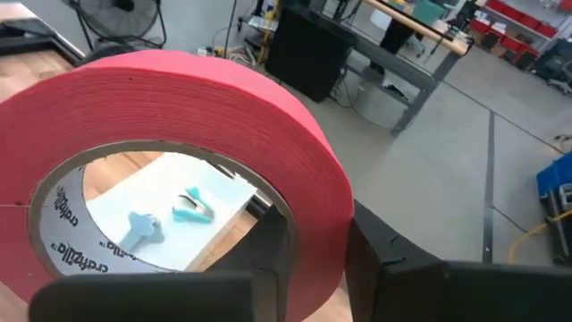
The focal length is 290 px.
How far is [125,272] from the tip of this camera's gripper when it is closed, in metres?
0.081

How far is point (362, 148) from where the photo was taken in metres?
2.330

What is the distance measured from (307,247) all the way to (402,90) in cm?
312.2

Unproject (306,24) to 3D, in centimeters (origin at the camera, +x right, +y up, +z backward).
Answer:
(17.2, 104.8, -218.0)

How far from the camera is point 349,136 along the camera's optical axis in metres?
2.396

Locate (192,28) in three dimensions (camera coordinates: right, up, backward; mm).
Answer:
(-853, 1272, -2711)

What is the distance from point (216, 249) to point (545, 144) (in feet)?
16.632

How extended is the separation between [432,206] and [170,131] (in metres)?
2.348

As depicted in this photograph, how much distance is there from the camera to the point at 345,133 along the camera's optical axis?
2396 millimetres

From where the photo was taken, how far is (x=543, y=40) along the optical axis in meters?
4.864

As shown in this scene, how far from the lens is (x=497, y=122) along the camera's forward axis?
12.699ft

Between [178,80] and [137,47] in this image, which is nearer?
[178,80]

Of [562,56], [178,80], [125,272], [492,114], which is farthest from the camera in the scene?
[562,56]

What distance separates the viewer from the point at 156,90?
0.232ft

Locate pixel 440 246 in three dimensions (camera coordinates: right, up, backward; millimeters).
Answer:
(1006, -531, -1845)

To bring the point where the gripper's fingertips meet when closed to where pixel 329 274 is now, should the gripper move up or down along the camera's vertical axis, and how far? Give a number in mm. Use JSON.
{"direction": "down", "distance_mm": 19}

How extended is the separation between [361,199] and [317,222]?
6.153 ft

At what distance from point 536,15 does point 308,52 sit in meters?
4.913

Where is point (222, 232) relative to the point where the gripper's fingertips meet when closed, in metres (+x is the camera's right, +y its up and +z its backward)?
(-0.088, -0.069, -0.260)

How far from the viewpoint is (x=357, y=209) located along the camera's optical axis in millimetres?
94

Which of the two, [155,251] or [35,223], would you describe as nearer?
[35,223]

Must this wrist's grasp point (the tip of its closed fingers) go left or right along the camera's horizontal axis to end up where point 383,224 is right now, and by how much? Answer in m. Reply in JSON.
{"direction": "right", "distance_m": 0.018}

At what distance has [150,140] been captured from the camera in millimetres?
76

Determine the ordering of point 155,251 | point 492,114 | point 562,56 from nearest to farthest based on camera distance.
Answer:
point 155,251 < point 492,114 < point 562,56

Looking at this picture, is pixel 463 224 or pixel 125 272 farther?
pixel 463 224

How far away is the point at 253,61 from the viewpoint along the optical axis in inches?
102.35

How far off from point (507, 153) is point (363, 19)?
2.207m
